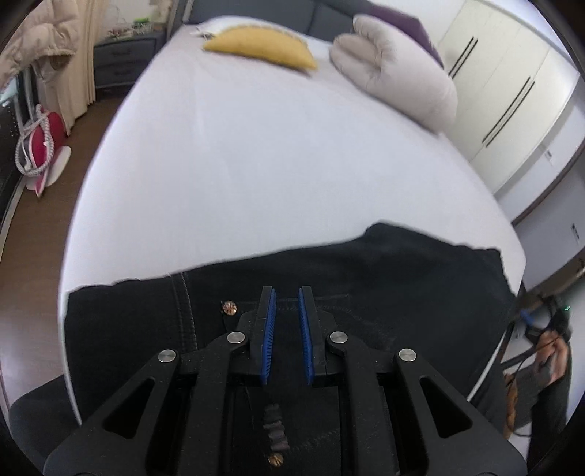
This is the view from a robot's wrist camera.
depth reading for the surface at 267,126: 14.5 inches
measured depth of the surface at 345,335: 3.0 inches
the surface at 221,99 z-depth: 15.2 inches
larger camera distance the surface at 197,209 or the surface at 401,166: The surface at 401,166
